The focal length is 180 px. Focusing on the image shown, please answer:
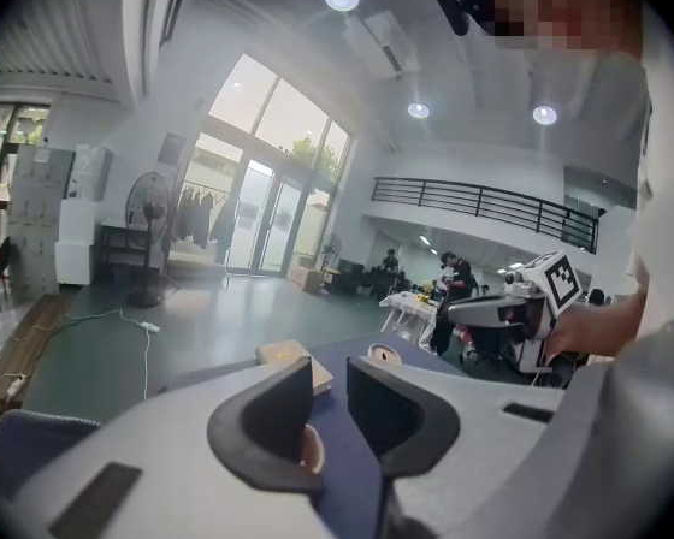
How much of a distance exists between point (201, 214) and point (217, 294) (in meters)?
1.28

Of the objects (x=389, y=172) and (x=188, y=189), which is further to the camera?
(x=389, y=172)

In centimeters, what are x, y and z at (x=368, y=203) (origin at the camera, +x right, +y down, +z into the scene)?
(105.4, -215.7, 572.7)

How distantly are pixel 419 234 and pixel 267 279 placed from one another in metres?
4.89

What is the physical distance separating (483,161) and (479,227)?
1.92 metres

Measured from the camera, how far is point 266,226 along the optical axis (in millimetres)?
3774

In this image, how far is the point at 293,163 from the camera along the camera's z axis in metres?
3.72

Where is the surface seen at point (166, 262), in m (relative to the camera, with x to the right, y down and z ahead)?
(-2.713, -0.113, 2.226)

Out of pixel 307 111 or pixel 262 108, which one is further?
pixel 307 111

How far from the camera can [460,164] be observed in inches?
161.63

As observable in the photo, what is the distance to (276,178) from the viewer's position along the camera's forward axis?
3568mm

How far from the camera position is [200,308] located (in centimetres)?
193.4

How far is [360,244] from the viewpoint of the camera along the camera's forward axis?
6.18 meters

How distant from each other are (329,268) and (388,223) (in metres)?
2.69

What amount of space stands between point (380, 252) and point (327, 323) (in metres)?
5.21

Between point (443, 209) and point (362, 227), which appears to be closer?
point (443, 209)

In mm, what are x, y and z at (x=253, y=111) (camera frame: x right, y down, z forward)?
(-1570, -3061, 2620)

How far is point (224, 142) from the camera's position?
2497 mm

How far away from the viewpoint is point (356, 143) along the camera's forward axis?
4621 mm

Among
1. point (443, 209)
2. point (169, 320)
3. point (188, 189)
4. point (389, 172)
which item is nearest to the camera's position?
point (169, 320)

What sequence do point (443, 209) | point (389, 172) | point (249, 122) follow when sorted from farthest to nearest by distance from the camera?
point (389, 172) → point (443, 209) → point (249, 122)

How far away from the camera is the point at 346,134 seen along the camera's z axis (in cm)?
454.1

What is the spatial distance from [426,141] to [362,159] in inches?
85.52
